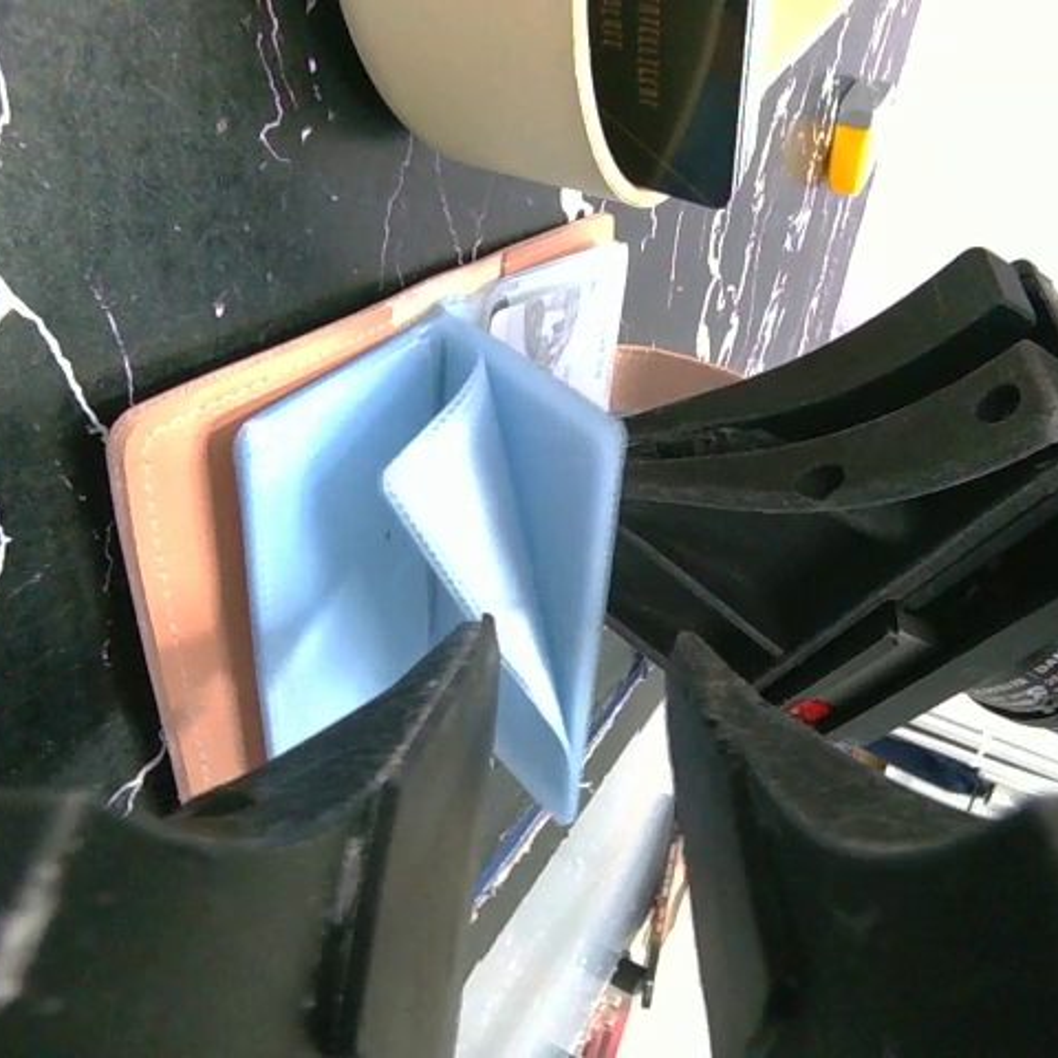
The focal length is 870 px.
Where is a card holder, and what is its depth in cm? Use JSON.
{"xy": [430, 490], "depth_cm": 14.4}
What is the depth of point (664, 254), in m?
0.286
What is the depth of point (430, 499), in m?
0.143
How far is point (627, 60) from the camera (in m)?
0.122
